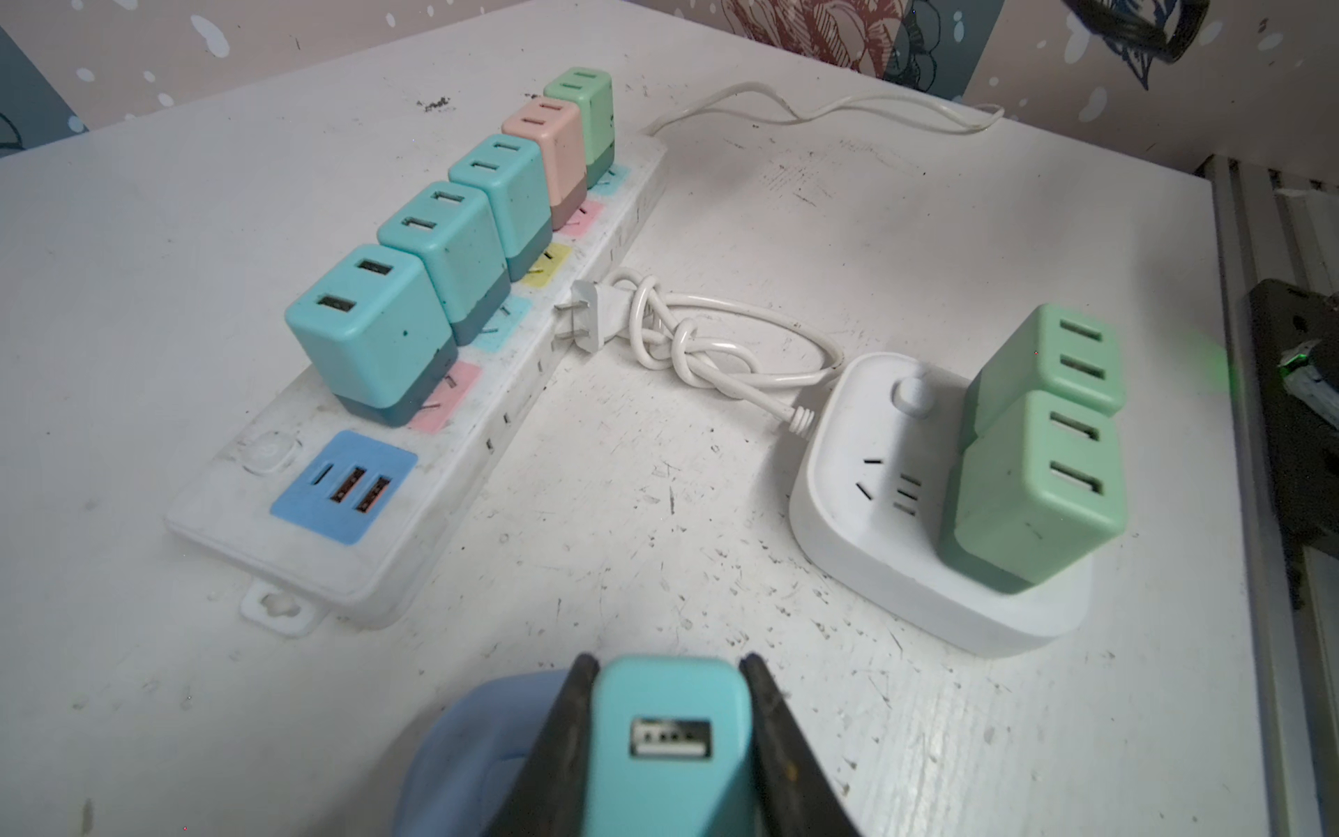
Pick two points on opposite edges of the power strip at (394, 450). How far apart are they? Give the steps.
Real span ≈ 29.3 cm
Endpoints: (243, 598), (663, 188)
Apparent span = sqrt((663 - 243)^2 + (598 - 188)^2) = 587 px
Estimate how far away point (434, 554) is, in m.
0.168
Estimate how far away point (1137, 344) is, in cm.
26.9
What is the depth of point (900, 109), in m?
0.442
